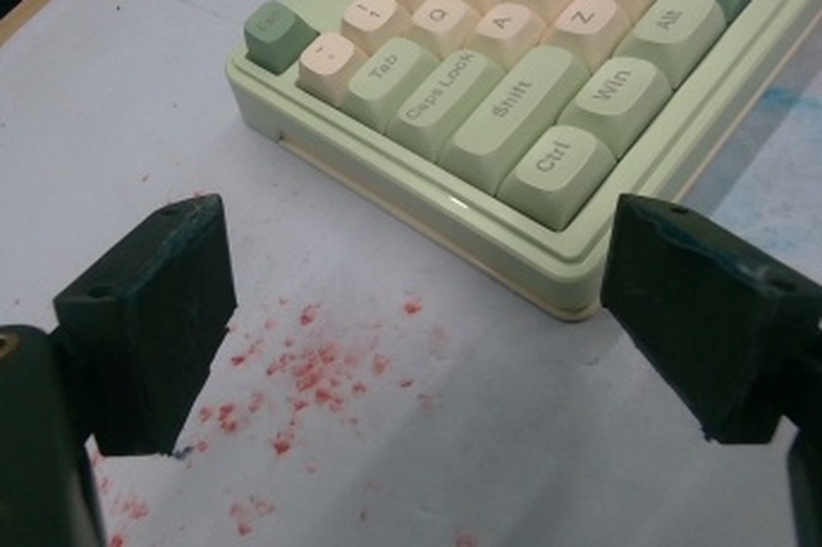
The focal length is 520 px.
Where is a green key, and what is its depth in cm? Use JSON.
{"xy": [280, 34], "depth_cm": 16.0}
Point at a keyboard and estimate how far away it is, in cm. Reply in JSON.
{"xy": [502, 99], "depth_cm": 12.8}
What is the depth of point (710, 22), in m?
0.122
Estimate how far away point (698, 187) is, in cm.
13.2
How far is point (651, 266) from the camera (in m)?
0.088
